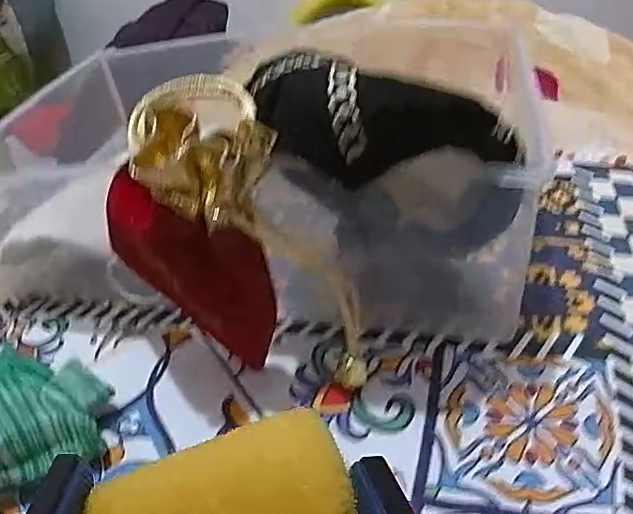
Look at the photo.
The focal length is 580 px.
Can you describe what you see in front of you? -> A clear plastic bin sits on a colourful tile-patterned surface, with black and white fabric items in it. A red pouch with a shiny gold top and a cord hangs in front of the bin. There is a green striped cloth at the left, and a yellow object is near the bottom between dark gripper tips.
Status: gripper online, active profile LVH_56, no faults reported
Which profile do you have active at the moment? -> LVH_56
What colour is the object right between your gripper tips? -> Yellow
I want to know how far point column 625, row 272 is from the camera. Reply in plain English. -> Point column 625, row 272 sits about 22.8 centimeters away.
